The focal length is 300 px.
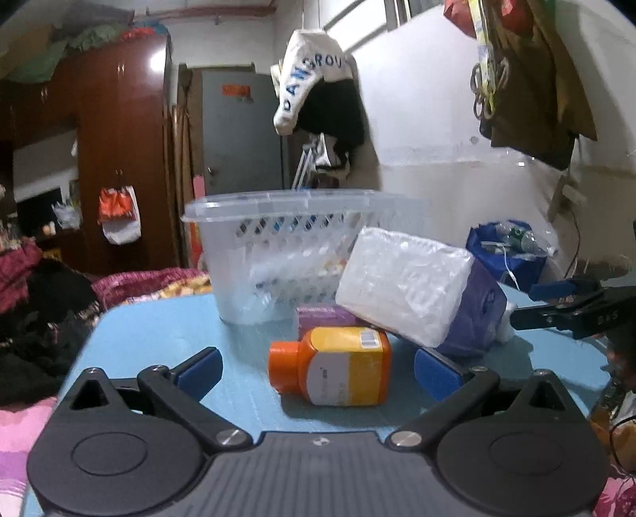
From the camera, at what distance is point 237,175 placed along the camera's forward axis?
253.9 centimetres

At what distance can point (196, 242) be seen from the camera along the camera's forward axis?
243.0cm

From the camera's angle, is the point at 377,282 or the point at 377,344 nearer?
the point at 377,344

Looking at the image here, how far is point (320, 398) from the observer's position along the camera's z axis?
19.1cm

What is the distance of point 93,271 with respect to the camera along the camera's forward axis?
195.7cm

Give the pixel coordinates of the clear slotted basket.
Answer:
(278, 239)

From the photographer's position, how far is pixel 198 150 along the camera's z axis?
236.3 centimetres

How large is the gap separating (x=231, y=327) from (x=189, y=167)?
259.4 centimetres

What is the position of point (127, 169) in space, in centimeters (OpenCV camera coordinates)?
(-151.1, -90.7, 186.2)

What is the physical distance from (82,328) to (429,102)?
1538 millimetres

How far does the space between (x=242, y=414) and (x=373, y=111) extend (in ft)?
4.837

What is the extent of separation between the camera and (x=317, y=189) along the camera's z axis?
1896mm

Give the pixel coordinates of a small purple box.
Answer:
(326, 316)

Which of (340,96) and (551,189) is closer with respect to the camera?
(551,189)

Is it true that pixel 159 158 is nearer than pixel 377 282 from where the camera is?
No

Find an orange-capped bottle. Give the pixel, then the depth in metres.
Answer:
[334,370], 0.186 metres

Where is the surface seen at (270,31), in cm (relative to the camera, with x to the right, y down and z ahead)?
(-52.1, -273.1, 231.2)

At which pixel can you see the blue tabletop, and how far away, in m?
[159, 330], 0.294 m

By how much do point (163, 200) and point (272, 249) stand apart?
7.335 ft

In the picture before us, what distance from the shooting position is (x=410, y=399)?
0.661ft

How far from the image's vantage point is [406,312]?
18.5 cm
